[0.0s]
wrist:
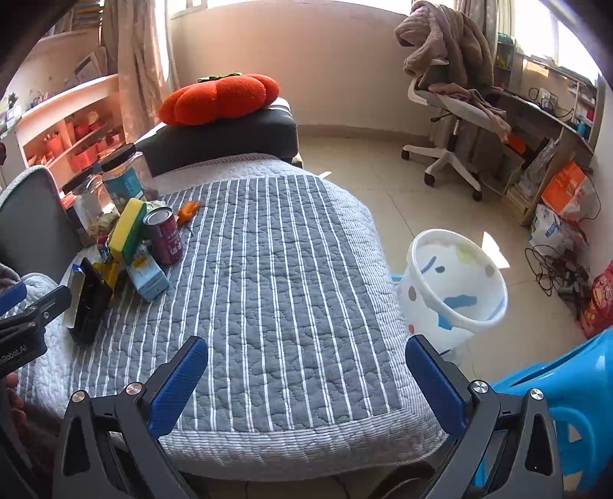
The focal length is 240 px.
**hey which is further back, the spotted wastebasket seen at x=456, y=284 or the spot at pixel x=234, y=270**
the spotted wastebasket seen at x=456, y=284

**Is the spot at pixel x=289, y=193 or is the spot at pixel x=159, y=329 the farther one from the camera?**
the spot at pixel x=289, y=193

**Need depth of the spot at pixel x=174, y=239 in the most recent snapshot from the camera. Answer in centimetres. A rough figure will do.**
33 centimetres

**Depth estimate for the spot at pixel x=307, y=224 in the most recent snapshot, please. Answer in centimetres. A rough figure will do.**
41 centimetres

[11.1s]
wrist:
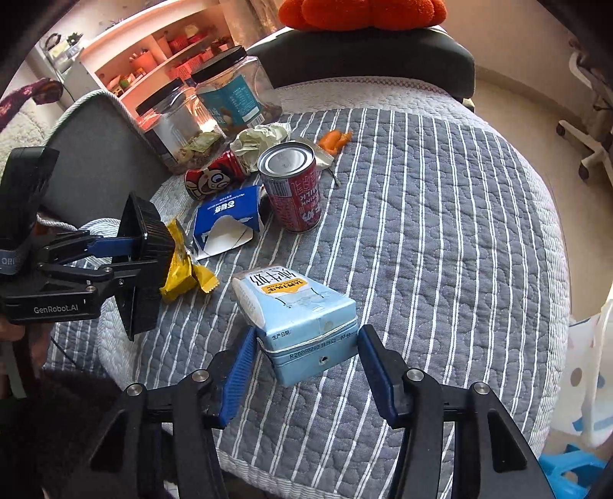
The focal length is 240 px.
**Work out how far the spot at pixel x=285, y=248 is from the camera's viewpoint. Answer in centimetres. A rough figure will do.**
25 centimetres

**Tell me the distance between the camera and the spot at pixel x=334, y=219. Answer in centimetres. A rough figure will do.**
25 centimetres

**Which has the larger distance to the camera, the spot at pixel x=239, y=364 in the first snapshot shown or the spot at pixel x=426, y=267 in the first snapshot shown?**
the spot at pixel x=426, y=267 in the first snapshot shown

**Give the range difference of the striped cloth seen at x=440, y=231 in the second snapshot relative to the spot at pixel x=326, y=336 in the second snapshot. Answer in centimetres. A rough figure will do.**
11 centimetres

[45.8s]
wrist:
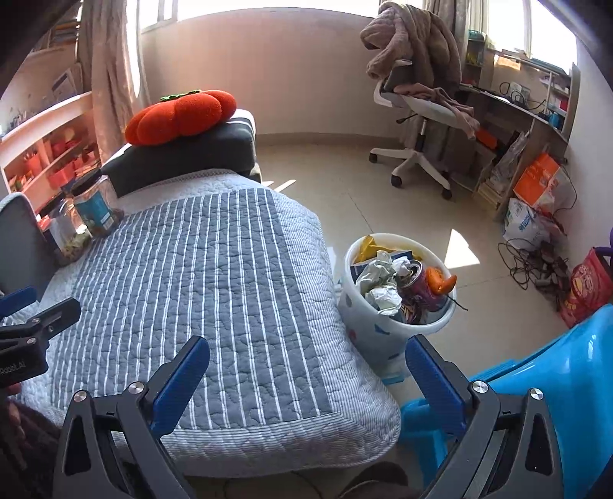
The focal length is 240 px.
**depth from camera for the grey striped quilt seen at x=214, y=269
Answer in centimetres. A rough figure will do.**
37 centimetres

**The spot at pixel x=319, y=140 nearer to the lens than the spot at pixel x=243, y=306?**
no

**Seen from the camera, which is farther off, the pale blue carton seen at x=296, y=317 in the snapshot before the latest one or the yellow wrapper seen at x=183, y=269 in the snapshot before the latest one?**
the yellow wrapper

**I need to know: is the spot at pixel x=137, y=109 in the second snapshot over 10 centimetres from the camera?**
yes

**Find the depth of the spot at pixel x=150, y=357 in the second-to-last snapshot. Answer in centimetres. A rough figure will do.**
24 centimetres

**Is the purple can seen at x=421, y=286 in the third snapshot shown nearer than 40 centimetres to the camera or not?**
yes

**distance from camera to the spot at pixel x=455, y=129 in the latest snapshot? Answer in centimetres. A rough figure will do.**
121 centimetres

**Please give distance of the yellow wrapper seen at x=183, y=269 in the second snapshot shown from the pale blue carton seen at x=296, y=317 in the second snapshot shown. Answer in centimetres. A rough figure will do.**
20 centimetres

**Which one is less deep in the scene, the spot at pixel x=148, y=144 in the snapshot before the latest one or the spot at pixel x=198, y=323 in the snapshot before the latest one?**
the spot at pixel x=198, y=323 in the snapshot before the latest one

